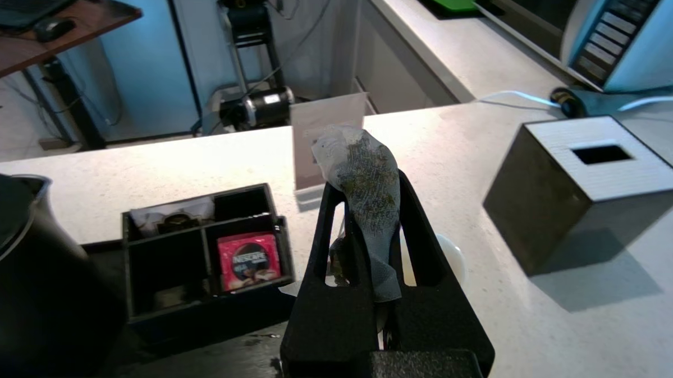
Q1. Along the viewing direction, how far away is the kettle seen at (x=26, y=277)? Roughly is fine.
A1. The z-distance from the camera to the kettle seen at (x=26, y=277) is 28 centimeters.

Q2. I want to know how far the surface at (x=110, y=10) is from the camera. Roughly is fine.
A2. The surface at (x=110, y=10) has a depth from the camera of 109 centimeters.

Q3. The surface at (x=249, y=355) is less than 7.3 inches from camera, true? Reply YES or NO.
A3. NO

